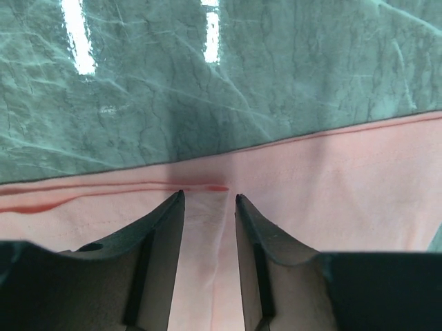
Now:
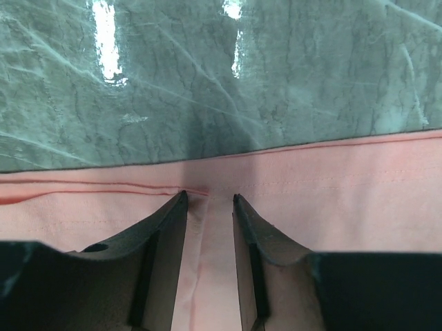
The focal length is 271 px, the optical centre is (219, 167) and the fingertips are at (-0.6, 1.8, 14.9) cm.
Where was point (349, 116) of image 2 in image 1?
[348, 106]
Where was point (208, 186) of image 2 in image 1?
[224, 179]
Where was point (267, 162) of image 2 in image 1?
[277, 152]
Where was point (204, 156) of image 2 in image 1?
[219, 151]
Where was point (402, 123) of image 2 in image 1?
[394, 109]
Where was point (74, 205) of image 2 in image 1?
[100, 207]
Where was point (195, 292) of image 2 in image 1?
[216, 276]
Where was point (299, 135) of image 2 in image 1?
[305, 126]
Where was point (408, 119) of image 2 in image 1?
[399, 105]
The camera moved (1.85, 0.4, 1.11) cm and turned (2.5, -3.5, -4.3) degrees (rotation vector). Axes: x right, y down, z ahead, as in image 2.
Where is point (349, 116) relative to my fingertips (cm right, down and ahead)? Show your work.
Match in image 1: (348, 106)
Lens distortion: small
Without the rotation = (348, 106) rotated by (-2.5, 3.5, 4.3) degrees = (372, 127)
Parallax in x = 372 - 349 = 23 px
Pixels from centre = 372 - 219 = 153 px
Depth = (focal length * move right - pixels from centre * move ahead) / parallax = (271 * 1.85 - 153 * 1.11) / 23 = (501.35 - 169.83) / 23 = 331.52 / 23 = 14.4 cm
Right of the camera = (x - centre x) * depth / focal length = (349 - 219) * 14.4 / 271 = 6.9 cm
Down from the camera = (y - centre y) * depth / focal length = (116 - 167) * 14.4 / 271 = -2.7 cm
Offset = (right, down, depth) - fingertips = (6.9, -2.7, 14.4) - (-0.6, 1.8, 14.9) = (7.5, -4.5, -0.5) cm
If I closed now, would that point be between the fingertips? no
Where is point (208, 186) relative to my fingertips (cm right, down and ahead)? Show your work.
Match in image 1: (224, 179)
Lens distortion: small
Without the rotation = (224, 179) rotated by (-2.5, 3.5, 4.3) degrees = (239, 192)
Parallax in x = 239 - 208 = 31 px
Pixels from centre = 239 - 219 = 20 px
Depth = (focal length * move right - pixels from centre * move ahead) / parallax = (271 * 1.85 - 20 * 1.11) / 31 = (501.35 - 22.2) / 31 = 479.15 / 31 = 15.5 cm
Right of the camera = (x - centre x) * depth / focal length = (208 - 219) * 15.5 / 271 = -0.6 cm
Down from the camera = (y - centre y) * depth / focal length = (186 - 167) * 15.5 / 271 = 1.1 cm
Offset = (right, down, depth) - fingertips = (-0.6, 1.1, 15.5) - (-0.6, 1.8, 14.9) = (0.0, -0.7, 0.6) cm
If I closed now, would that point be between the fingertips? maybe
